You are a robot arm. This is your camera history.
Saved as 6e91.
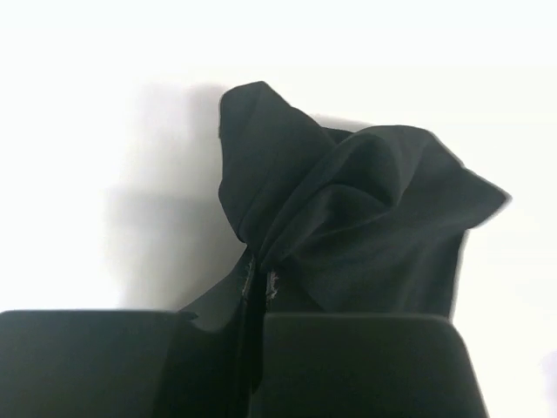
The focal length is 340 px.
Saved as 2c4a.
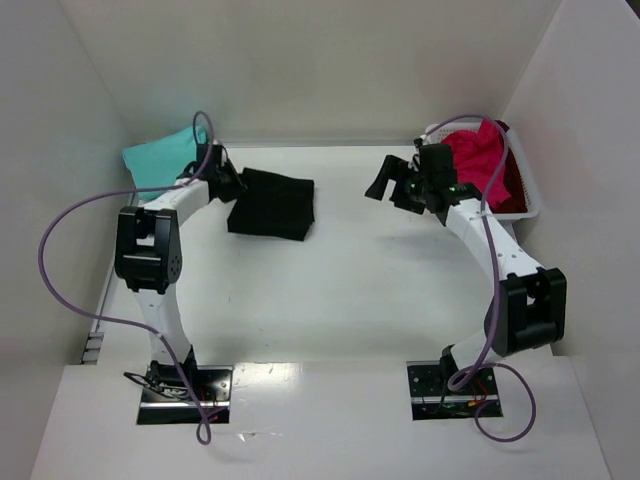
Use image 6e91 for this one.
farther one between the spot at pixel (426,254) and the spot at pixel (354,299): the spot at pixel (426,254)
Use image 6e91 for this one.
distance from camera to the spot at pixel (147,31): 15.8 cm
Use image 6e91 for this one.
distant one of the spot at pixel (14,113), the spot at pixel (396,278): the spot at pixel (396,278)
